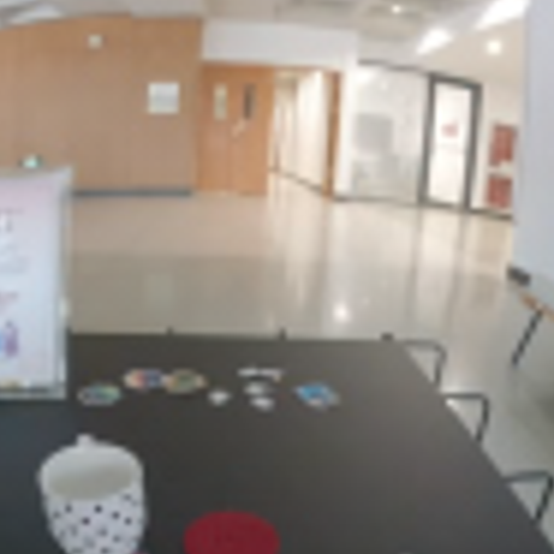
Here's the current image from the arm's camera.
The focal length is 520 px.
1. From where the camera is, is the spot at (408, 294) the more distant one compared to the spot at (68, 20)?
no
2. Which is the more faraway one, the white patterned cup at (92, 503) or the spot at (491, 134)?
the spot at (491, 134)
3. Which one is more in the foreground, the spot at (151, 20) or the spot at (151, 277)?
the spot at (151, 277)
